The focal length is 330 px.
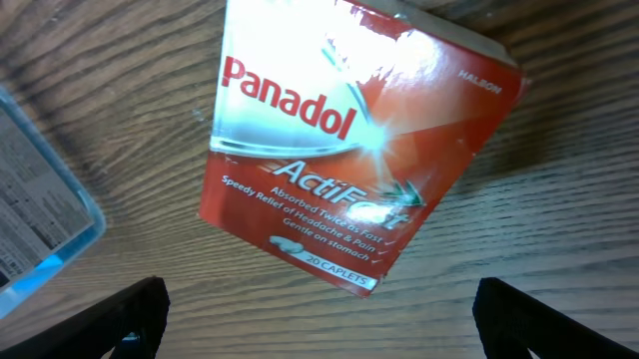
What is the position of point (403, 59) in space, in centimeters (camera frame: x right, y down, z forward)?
(1.9, -2.6, 7.0)

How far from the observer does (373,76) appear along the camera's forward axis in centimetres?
7.4

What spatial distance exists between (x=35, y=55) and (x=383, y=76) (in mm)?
164

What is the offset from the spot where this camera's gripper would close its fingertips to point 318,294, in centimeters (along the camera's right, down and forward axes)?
(0.1, 2.7, 7.6)

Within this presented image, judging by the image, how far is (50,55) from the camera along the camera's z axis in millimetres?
143

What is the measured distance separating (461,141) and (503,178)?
0.152 feet

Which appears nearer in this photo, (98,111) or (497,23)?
(497,23)

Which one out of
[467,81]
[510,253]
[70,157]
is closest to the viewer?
[467,81]

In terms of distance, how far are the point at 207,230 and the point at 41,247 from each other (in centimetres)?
7.9

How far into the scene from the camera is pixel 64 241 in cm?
16.9

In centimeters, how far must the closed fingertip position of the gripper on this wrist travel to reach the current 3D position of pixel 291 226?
2.2

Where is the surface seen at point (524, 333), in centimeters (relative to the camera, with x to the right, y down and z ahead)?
(4.6, 3.5, 7.1)

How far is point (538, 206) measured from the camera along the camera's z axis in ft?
0.364

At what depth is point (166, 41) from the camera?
0.401 ft

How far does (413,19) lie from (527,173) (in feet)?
0.221

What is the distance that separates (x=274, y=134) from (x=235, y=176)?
21 millimetres

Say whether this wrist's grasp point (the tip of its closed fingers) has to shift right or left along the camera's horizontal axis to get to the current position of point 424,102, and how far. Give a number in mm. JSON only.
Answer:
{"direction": "right", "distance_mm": 25}

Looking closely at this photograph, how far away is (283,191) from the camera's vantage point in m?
0.096

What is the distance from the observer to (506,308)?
78 mm

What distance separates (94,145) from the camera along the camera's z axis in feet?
0.540

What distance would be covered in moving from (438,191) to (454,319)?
0.097 m

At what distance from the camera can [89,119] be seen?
0.512ft

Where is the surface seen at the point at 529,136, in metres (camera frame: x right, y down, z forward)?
(0.067, -0.013, 0.100)

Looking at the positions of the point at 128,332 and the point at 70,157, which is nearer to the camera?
the point at 128,332

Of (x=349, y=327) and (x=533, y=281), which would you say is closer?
(x=533, y=281)

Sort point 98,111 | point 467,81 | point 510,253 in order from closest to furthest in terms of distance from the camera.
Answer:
point 467,81, point 510,253, point 98,111

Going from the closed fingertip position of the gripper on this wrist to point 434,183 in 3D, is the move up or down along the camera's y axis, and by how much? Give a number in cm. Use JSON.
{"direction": "up", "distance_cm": 3.3}
